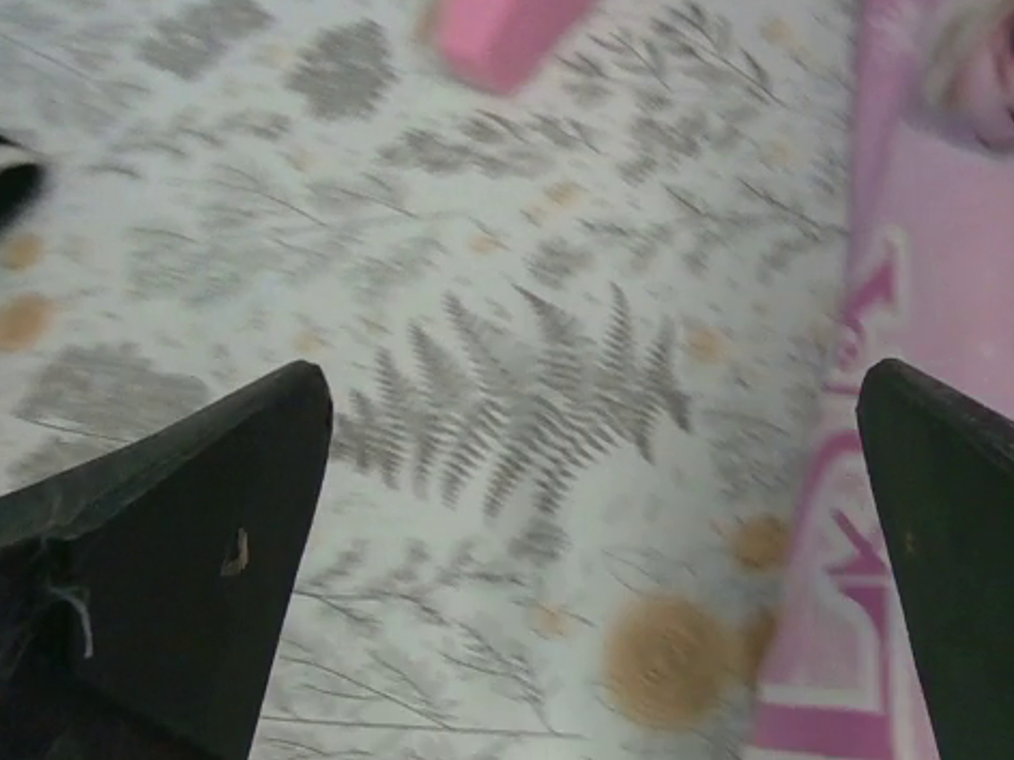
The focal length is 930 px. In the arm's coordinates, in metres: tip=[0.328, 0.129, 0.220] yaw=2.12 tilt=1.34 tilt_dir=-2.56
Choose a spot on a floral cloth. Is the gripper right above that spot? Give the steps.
Floral cloth: pixel (589, 539)
Where the gripper would land: (681, 570)
Error right in the image ≈ -0.034 m
Error up in the image ≈ 0.013 m
Image right, in the arm's axes = (cos(yaw), sin(yaw)) = (cos(2.12), sin(2.12)) = (-0.522, 0.853)
Image up, in the arm's axes = (-sin(yaw), cos(yaw)) = (-0.853, -0.522)
Move = error right × image right + error up × image up = -0.034 × (-0.522, 0.853) + 0.013 × (-0.853, -0.522) = (0.007, -0.036) m
New position = tip + move = (0.328, 0.129) + (0.007, -0.036) = (0.335, 0.093) m
Length of the move = √(0.007² + (-0.036)²) = 0.037 m
Lined up (within 0.02 m)? 0.037 ≥ 0.02, so no
